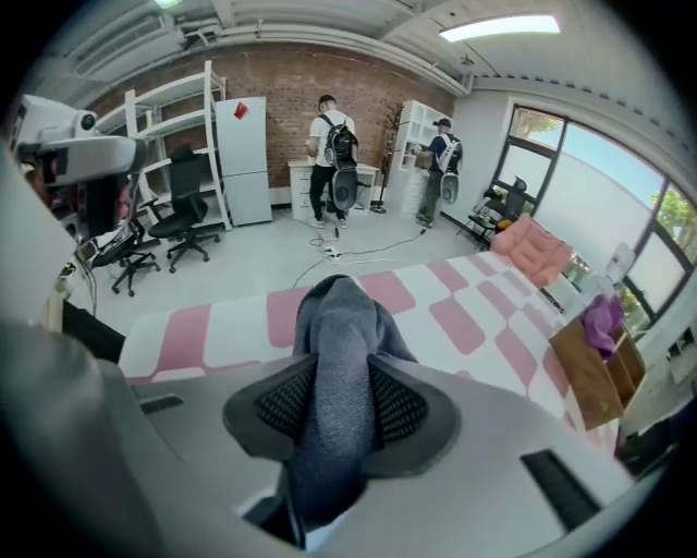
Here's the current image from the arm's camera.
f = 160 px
When you look at this picture and think about how far things are from the camera, which would you say is nearer, point (412,239) or point (198,316)? point (198,316)
When you look at this picture and think about how far things are from the camera, which would you say is nearer, point (438,176) or point (246,184)? point (246,184)
When you look at this picture and think about how far things are from the camera, which would you say is nearer, point (394,219) or point (384,237)? point (384,237)
Would you say point (404,253) sits under 4 ft away from the camera? no
Straight-line distance, point (246,184) to point (394,219)? 7.3 ft
Q: distance between point (198,316) and point (438,176)? 9.7 ft
